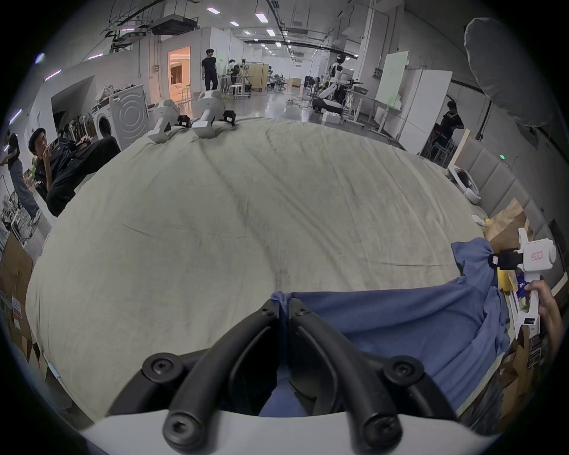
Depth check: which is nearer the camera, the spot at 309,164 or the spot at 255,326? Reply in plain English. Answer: I'd say the spot at 255,326.
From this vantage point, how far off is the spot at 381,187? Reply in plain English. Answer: Estimated at 0.411 m.
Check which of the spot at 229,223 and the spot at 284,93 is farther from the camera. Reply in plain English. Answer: The spot at 284,93 is deeper.
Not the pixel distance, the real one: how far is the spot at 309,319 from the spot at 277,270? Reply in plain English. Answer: Roughly 0.147 m.
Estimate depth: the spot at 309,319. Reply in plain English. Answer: It's about 0.079 m away.
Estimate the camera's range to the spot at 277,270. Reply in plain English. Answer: About 0.224 m from the camera.
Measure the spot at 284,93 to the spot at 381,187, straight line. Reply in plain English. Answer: My estimate is 6.439 m.
